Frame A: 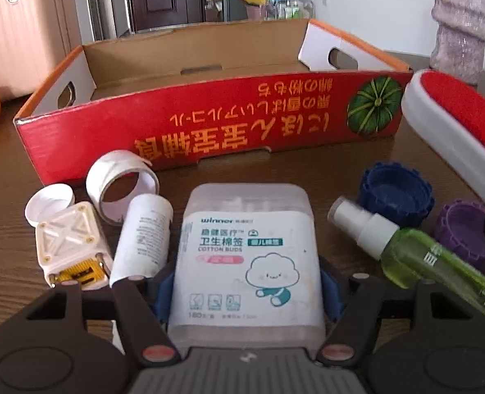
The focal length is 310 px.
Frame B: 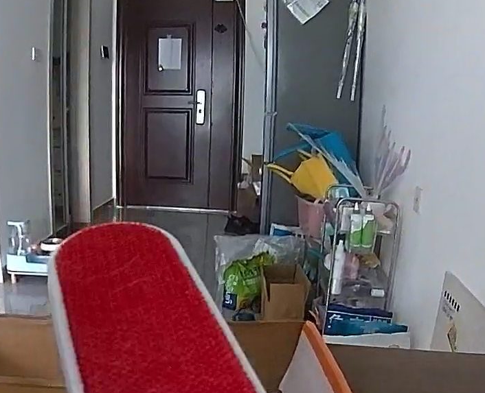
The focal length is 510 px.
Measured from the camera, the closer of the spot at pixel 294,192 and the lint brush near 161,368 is the lint brush near 161,368.
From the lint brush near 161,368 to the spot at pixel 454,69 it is 158.7 centimeters.
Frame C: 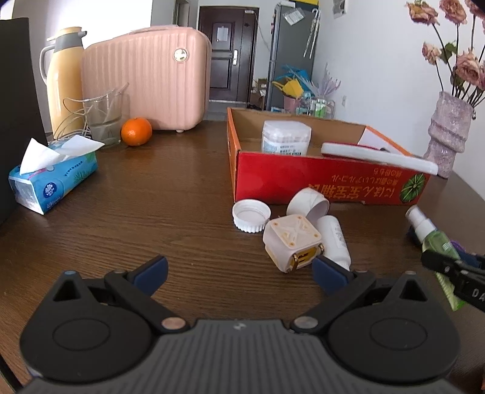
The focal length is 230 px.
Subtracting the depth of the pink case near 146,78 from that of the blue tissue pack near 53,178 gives -16.6 centimeters.
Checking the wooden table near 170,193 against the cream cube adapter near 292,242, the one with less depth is the cream cube adapter.
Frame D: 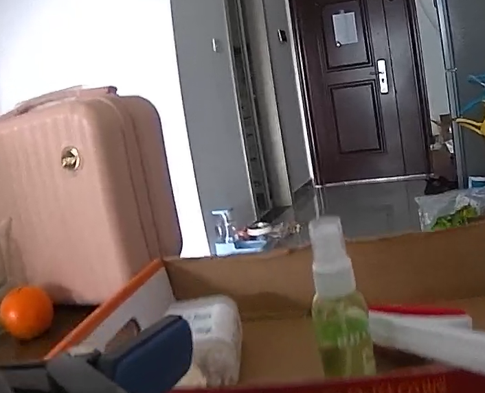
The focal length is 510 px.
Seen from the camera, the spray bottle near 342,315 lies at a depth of 27.7 centimeters.
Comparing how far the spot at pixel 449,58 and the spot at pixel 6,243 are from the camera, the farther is the spot at pixel 449,58.
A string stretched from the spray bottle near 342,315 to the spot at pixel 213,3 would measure 342.2 centimeters.
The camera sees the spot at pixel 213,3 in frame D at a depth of 338.5 centimeters.
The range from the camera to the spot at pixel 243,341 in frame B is 41.2 centimeters.
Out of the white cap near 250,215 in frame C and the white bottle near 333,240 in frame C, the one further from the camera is the white cap.
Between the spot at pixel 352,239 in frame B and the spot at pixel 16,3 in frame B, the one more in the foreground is the spot at pixel 352,239 in frame B.
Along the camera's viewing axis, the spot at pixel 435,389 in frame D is 21.9 centimeters out.
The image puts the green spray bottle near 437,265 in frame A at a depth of 13.2 centimeters.
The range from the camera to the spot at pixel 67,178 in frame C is 25.9 centimeters.
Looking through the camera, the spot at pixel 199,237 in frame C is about 23.3 centimeters away.
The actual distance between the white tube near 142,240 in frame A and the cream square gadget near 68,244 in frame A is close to 4.3 centimeters.
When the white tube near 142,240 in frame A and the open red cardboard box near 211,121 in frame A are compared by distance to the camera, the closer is the white tube.
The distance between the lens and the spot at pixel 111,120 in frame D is 54.7 centimeters.
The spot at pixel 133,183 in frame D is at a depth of 57.4 centimeters.
